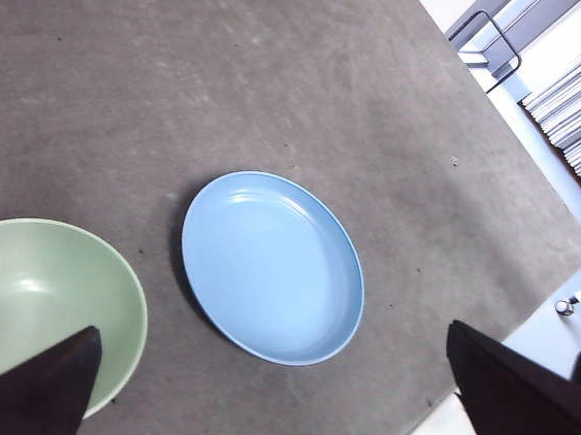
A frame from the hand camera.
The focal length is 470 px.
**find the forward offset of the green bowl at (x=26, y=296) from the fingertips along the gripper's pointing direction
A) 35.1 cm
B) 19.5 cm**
B)

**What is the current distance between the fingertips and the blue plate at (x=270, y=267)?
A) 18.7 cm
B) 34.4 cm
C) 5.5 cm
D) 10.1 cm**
B)

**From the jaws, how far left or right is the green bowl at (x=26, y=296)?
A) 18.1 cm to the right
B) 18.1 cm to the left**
B)

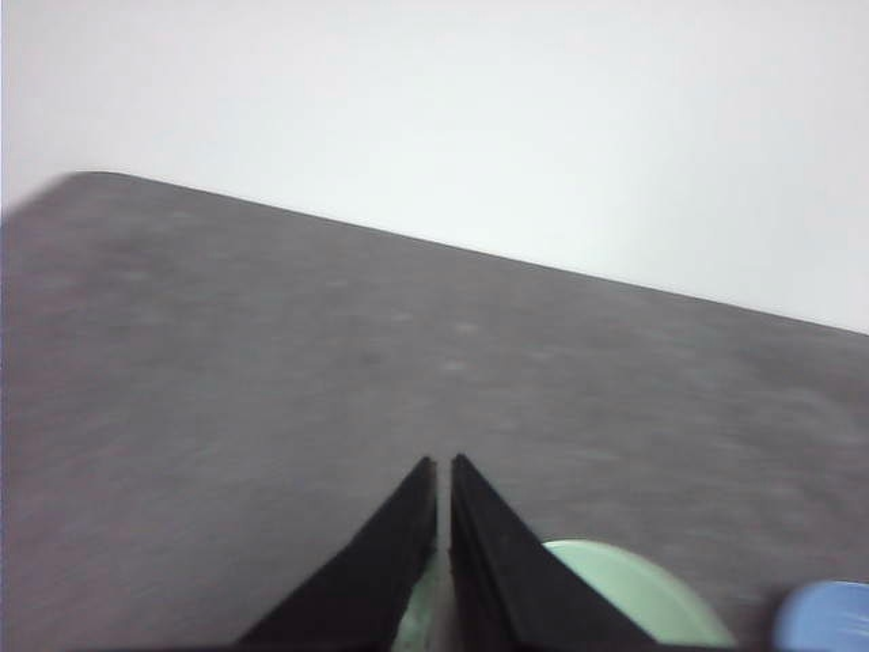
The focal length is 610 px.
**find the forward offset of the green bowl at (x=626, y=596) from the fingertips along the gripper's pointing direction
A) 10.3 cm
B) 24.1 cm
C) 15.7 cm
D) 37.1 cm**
C)

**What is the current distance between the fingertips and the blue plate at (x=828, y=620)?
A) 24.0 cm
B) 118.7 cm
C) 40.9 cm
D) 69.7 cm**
C)

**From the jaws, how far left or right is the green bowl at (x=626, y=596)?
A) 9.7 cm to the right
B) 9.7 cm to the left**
A)

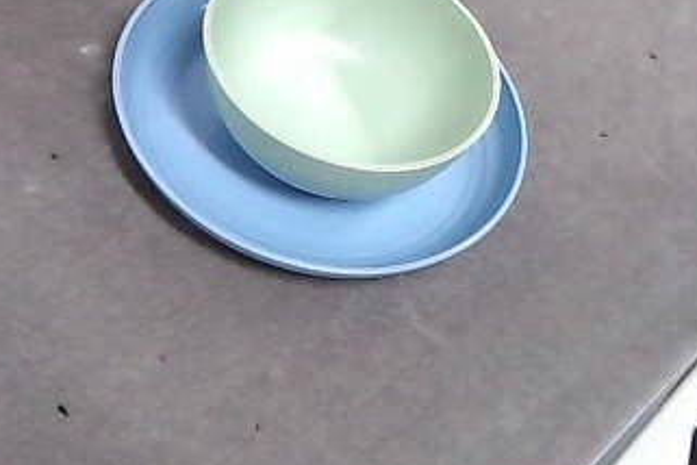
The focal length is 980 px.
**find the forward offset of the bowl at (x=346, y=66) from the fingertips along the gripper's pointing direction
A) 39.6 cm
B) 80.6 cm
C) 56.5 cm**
A)

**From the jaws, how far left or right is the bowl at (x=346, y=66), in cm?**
0.8 cm to the right

